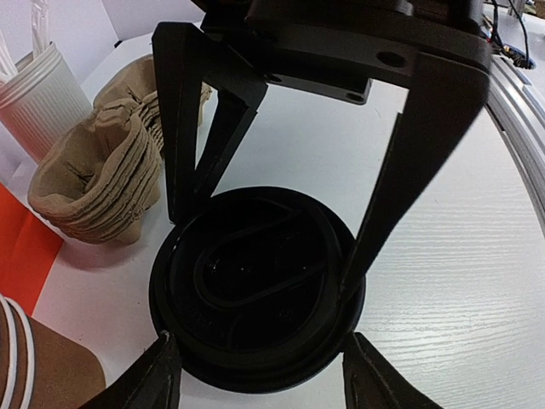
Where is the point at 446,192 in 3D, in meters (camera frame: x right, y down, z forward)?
(0.159, -0.007, 0.219)

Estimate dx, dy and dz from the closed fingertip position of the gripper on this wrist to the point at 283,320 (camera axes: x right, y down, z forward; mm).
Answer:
(7, -11, 1)

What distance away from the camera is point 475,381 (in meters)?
0.130

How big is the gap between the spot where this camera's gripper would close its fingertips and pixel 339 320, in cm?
2.9

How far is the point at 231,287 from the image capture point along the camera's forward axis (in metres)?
0.107

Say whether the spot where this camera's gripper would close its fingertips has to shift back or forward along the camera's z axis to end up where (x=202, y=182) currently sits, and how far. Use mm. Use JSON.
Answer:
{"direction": "forward", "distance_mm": 35}

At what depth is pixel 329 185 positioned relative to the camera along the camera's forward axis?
0.799ft

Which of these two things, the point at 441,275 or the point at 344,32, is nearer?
the point at 344,32

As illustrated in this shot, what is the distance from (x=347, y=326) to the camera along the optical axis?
0.092m

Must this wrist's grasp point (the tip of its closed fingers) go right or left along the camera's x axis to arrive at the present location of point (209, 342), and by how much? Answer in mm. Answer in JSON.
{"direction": "left", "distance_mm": 18}

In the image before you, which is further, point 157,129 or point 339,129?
point 339,129

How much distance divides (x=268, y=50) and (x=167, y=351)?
0.119 m

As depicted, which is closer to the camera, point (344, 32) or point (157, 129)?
point (344, 32)

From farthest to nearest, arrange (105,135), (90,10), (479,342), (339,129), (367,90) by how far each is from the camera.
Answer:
(90,10) > (339,129) > (105,135) > (479,342) > (367,90)

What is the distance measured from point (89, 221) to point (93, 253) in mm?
89

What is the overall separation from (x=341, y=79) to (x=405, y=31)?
0.051 metres

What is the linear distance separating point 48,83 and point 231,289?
286 millimetres

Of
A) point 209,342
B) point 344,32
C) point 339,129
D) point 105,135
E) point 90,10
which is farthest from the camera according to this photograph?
point 90,10

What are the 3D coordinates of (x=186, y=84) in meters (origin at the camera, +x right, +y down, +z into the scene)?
(-0.028, -0.042, 0.097)

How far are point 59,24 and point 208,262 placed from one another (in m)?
0.676

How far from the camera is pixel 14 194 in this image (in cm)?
33.2

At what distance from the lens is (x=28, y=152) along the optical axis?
0.262 metres

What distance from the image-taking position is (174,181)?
110 millimetres

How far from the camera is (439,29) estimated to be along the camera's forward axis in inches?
2.23

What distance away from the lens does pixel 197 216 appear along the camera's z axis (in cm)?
12.2

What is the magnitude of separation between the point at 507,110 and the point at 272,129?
29.1cm

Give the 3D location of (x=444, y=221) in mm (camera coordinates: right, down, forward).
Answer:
(147, 17, 203)
